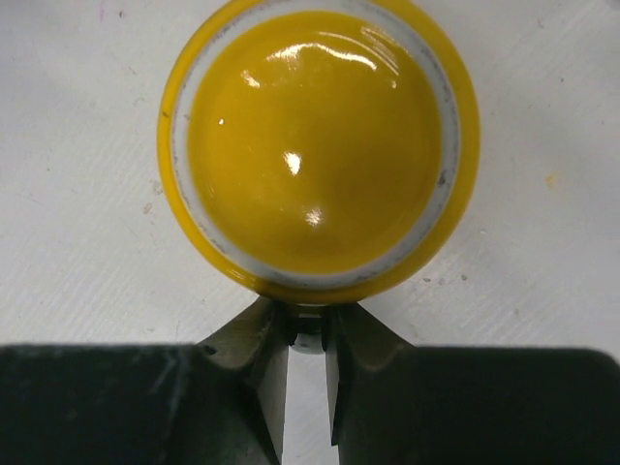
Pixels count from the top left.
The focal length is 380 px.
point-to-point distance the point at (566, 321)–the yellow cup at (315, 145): 15.3 cm
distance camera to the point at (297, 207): 9.6 cm
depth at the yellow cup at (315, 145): 9.5 cm
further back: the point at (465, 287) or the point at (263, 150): the point at (465, 287)
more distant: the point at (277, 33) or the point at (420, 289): the point at (420, 289)
